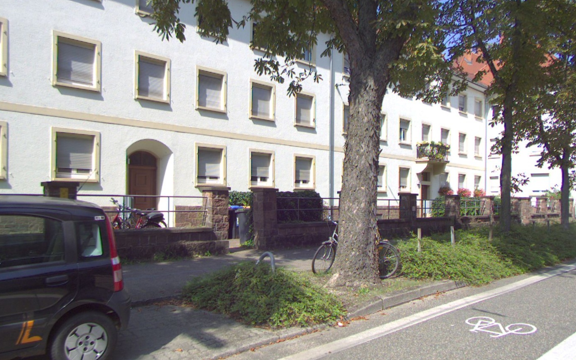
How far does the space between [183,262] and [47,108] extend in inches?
310

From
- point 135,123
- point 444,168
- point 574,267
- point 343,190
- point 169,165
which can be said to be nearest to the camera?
point 343,190

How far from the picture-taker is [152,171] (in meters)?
16.1

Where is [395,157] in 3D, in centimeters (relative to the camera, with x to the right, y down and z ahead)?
(658, -131, 2627)

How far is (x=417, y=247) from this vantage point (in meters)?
8.25

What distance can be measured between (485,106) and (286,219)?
2853cm

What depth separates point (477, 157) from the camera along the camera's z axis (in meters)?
34.2

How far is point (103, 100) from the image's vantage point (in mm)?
14186

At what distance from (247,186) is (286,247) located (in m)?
7.18

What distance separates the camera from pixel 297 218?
12414mm

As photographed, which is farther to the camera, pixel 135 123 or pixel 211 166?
pixel 211 166

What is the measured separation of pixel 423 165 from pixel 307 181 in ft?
32.8

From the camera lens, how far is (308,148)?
69.0ft

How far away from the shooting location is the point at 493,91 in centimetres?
1419

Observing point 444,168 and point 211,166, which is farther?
point 444,168

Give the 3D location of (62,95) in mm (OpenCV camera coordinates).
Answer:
(-7331, -2649, 13276)

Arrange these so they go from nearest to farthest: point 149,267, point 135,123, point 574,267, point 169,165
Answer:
point 149,267 → point 574,267 → point 135,123 → point 169,165

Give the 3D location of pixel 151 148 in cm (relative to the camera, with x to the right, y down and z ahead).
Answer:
(-526, -118, 1579)

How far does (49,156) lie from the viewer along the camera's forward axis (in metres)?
12.9

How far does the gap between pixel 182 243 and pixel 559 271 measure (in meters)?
8.24

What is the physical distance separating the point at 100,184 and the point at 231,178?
5.51 metres

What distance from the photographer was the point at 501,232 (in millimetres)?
11237
